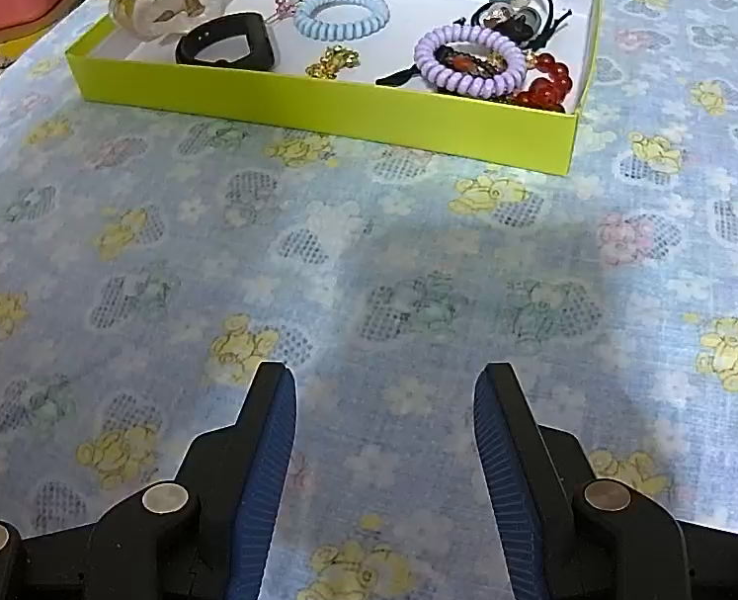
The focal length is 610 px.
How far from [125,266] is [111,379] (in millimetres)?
54

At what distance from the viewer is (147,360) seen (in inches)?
8.36

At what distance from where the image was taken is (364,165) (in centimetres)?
25.9

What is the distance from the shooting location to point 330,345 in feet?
0.687

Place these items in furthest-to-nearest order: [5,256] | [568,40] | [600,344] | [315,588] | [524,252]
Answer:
[568,40], [5,256], [524,252], [600,344], [315,588]

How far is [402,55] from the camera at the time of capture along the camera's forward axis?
30.5cm

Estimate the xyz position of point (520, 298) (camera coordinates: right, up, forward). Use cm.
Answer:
(5.4, 0.0, 21.3)

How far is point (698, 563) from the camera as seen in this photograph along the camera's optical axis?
0.068 m

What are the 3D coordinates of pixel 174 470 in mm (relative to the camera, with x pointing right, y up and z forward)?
(-63, -56, 187)

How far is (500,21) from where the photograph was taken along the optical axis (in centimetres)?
29.4

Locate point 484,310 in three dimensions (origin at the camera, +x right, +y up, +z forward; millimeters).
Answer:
(40, -4, 211)

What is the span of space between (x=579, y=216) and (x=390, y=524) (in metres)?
0.139

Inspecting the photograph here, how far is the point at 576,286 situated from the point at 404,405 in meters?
0.076

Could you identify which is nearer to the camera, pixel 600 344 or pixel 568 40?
pixel 600 344

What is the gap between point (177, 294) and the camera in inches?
9.00

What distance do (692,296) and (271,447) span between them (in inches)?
6.85

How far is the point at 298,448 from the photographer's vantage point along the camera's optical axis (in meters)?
0.189

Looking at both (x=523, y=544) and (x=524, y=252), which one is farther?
(x=524, y=252)

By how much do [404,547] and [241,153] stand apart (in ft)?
0.620

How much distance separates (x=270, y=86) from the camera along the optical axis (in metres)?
0.261

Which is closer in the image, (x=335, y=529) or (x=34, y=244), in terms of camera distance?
(x=335, y=529)

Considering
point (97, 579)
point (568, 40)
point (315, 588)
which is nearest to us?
point (97, 579)

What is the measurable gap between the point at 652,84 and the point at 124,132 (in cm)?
27.9
